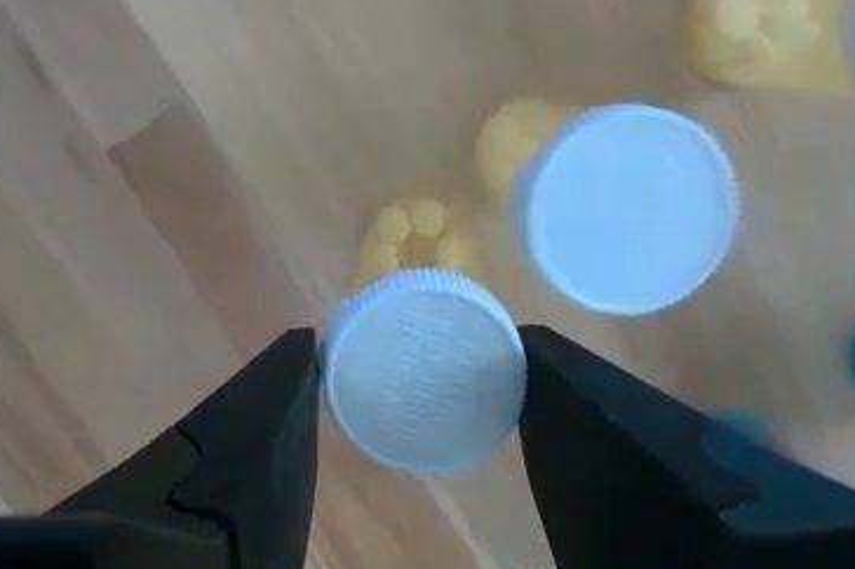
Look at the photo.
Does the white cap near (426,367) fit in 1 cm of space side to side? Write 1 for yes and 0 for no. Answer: 0
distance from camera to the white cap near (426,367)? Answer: 95 mm.
